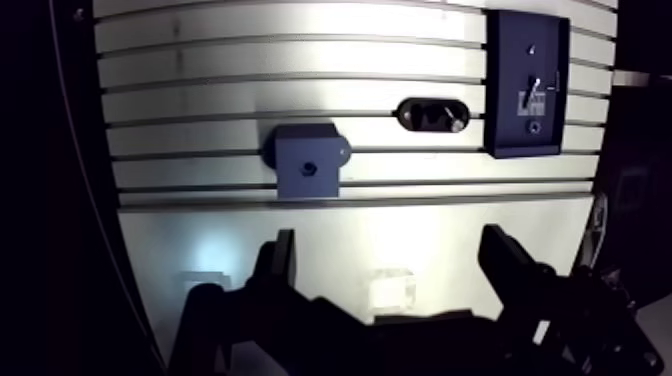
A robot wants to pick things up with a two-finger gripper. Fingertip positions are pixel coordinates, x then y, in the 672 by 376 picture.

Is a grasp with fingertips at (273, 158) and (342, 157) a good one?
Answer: Yes

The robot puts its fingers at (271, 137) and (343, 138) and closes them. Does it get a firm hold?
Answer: Yes

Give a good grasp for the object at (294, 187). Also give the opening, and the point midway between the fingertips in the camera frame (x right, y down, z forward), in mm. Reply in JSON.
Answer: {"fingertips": [[271, 160], [343, 158]], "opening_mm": 90, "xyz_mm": [-17, -40, 475]}

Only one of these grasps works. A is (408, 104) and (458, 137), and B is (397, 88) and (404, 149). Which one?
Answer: A

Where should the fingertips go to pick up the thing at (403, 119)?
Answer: [[434, 140], [436, 95]]

